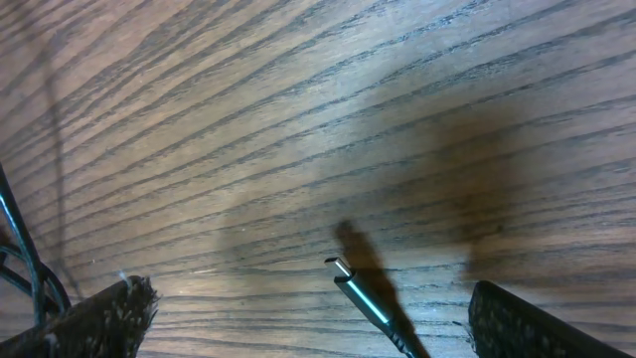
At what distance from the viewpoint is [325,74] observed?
10.8cm

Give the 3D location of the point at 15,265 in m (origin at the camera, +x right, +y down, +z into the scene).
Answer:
(-0.173, 0.051, 0.185)

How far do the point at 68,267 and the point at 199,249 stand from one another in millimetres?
90

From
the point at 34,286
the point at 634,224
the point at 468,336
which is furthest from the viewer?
the point at 34,286

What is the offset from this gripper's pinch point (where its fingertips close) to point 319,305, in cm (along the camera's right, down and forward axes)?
(0.2, 1.5, 3.1)

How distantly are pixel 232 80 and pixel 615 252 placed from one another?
13.3 cm

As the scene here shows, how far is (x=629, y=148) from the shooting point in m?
0.086

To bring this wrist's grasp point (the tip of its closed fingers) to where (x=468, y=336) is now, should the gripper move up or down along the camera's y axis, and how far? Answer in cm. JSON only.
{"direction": "down", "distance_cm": 1.9}

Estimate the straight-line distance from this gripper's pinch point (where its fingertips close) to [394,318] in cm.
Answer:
3.9

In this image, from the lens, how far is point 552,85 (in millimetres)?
88

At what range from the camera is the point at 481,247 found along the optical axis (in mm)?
102

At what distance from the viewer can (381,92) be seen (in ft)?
0.338

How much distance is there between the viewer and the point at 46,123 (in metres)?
0.155

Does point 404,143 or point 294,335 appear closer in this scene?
point 404,143

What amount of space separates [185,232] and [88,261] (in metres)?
0.067

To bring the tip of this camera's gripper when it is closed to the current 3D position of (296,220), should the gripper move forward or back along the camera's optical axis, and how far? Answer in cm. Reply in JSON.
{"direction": "forward", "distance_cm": 2.7}

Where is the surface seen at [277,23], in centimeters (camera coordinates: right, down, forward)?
(-1.3, -5.3, 11.0)

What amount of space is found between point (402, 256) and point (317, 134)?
2.02 inches

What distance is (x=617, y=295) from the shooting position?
0.093 m

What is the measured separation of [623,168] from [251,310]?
5.32 inches

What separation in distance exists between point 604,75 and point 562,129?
0.016 metres

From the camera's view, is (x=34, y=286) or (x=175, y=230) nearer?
(x=175, y=230)

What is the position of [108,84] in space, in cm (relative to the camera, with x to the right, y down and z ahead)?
(-8.9, -4.1, 13.8)

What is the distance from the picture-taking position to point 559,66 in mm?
87

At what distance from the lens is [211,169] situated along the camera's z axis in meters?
0.129

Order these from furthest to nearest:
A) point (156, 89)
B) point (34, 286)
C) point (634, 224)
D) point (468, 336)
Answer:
point (34, 286) > point (156, 89) > point (468, 336) > point (634, 224)

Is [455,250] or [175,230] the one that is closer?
[455,250]
